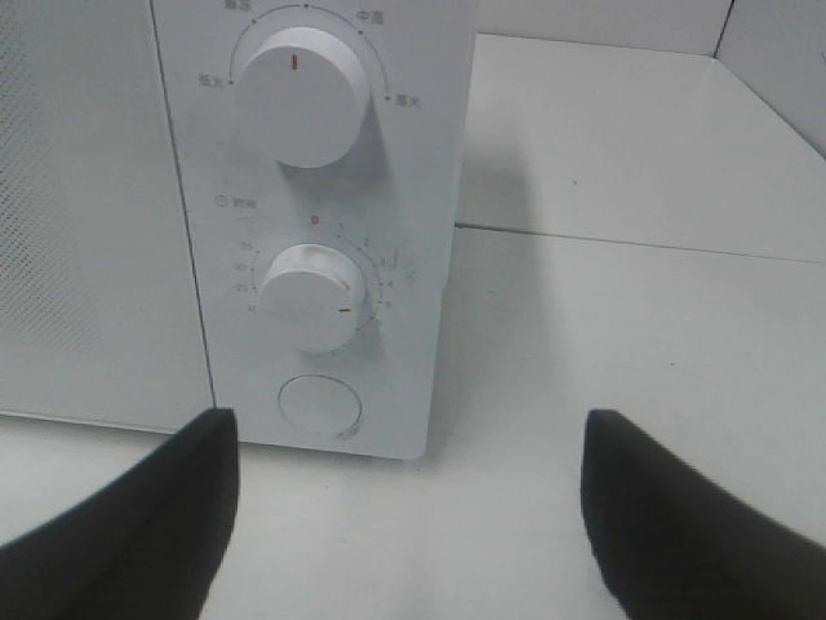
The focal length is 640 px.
Q: Horizontal alignment with the round button requires moving which way, left or right?
A: Left
Q: Measured only along the gripper's pointing direction, how far away from the fingertips is the round button?
A: Approx. 14.1 centimetres
